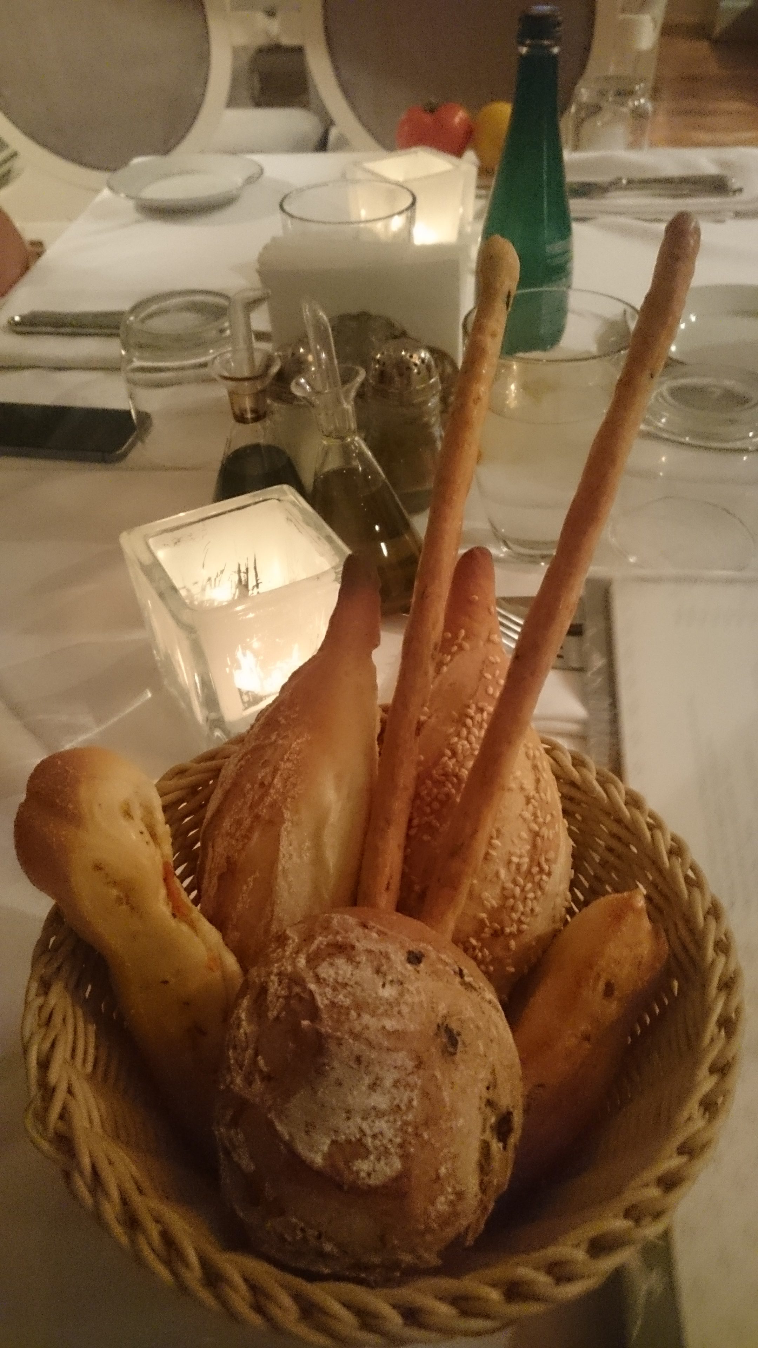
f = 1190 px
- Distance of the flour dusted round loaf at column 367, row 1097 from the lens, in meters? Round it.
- 0.24 meters
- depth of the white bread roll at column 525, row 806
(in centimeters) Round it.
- 31 centimeters
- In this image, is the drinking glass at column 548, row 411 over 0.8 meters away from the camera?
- nope
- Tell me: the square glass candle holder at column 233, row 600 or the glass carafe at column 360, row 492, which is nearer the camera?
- the square glass candle holder
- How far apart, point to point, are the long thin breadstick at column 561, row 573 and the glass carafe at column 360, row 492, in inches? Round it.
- 6 inches
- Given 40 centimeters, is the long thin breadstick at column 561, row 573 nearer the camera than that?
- yep
